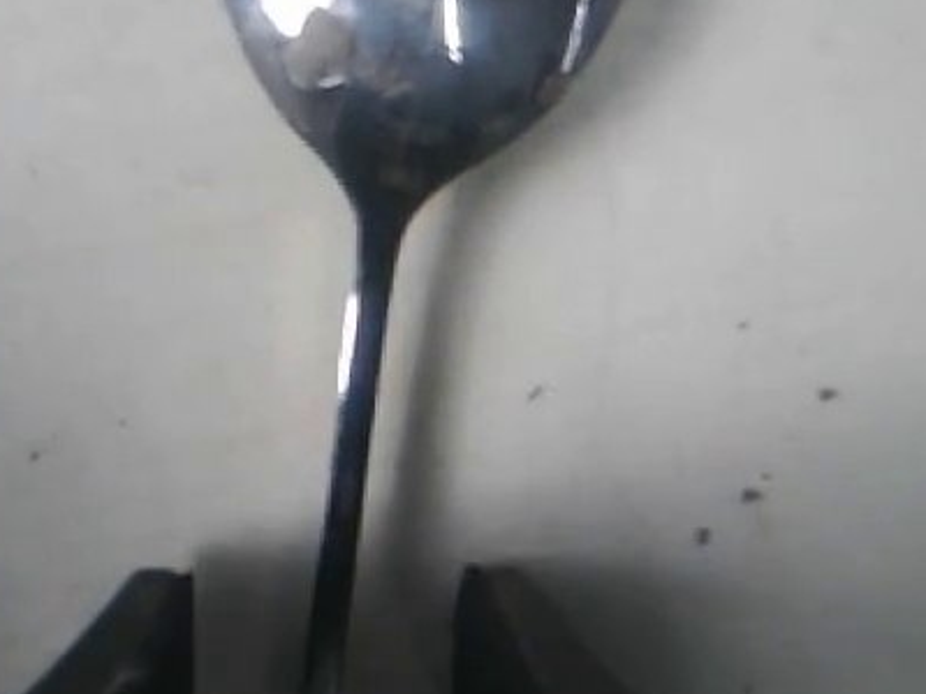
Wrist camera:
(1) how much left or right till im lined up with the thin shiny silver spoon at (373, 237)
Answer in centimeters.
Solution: The side offset from the fingertips to the thin shiny silver spoon at (373, 237) works out to 0.4 cm right.
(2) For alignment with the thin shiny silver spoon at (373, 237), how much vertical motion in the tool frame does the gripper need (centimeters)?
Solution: To line the gripper up with the thin shiny silver spoon at (373, 237) in its own frame, it must move 4.5 cm up.
